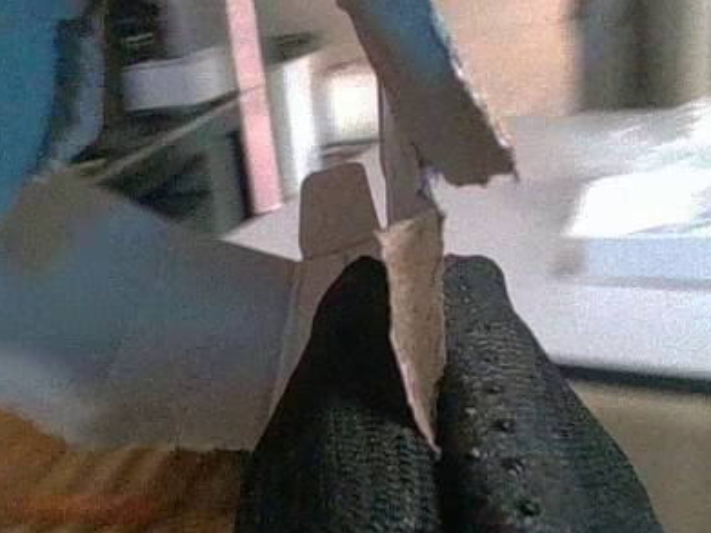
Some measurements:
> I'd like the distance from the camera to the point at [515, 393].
0.062 m
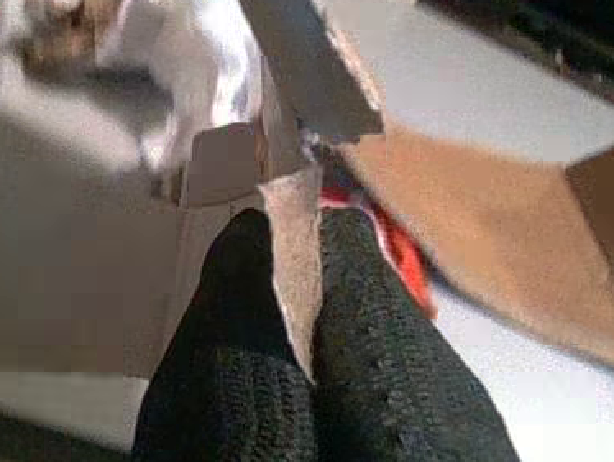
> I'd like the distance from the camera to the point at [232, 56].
0.208 m
